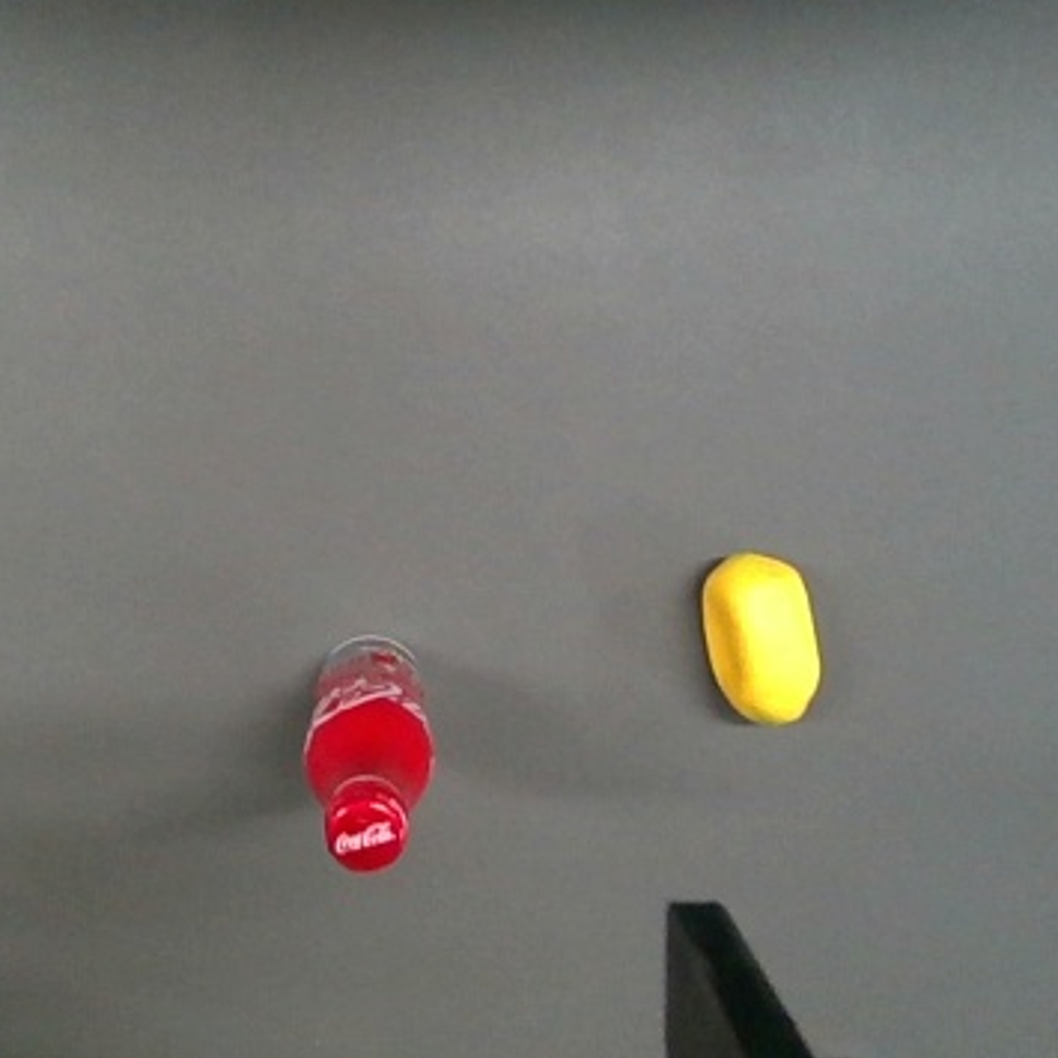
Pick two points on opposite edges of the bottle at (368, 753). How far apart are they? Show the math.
Actual size ~ 5.1 cm
Endpoints: (305, 766), (431, 741)
Apparent size = sqrt((431 - 305)**2 + (766 - 741)**2) = 128 px
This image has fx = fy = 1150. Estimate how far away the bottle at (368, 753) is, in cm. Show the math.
Distance = focal length * actual size / apparent size = 1150 * 5.1 / 128 = 45.8 cm
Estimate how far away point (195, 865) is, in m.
0.574
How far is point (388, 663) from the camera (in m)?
0.531
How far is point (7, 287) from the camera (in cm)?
53.7
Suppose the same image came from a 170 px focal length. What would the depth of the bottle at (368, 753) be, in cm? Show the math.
Distance = focal length * actual size / apparent size = 170 * 5.1 / 128 = 6.8 cm
